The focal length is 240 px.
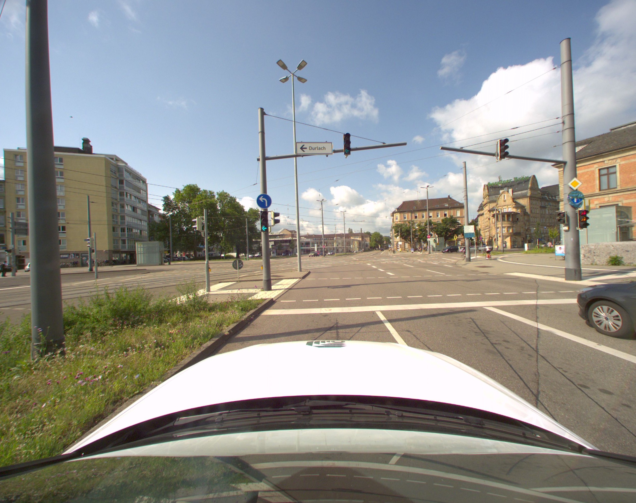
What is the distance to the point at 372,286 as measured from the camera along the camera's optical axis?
404 inches

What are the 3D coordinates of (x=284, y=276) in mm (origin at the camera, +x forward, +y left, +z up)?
(13882, 2227, -1531)

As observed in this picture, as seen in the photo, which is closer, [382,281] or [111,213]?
[382,281]

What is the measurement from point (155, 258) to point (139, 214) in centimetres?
2829

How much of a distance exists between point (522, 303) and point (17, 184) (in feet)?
251

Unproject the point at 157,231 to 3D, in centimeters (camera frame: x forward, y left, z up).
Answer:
(5597, 3890, 425)

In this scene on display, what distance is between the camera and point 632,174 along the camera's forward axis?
24315mm

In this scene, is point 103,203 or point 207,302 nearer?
point 207,302

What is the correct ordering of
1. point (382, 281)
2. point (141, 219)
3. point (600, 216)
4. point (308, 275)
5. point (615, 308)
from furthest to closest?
point (141, 219)
point (600, 216)
point (308, 275)
point (382, 281)
point (615, 308)

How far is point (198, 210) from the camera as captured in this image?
56901mm

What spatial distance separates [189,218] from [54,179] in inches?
2487

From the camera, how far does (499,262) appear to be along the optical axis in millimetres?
21194

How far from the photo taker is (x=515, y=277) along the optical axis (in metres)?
12.5

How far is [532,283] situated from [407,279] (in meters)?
5.17

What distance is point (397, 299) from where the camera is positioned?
294 inches

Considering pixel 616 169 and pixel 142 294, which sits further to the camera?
pixel 616 169

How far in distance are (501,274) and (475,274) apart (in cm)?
144

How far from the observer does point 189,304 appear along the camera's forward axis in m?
6.05

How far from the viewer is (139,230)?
6067 centimetres

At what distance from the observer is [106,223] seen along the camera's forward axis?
1951 inches

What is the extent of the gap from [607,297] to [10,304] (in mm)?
17364

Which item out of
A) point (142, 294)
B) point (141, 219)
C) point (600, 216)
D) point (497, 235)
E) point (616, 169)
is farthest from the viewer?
point (497, 235)

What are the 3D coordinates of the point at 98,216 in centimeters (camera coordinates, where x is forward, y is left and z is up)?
(4918, 4632, 672)
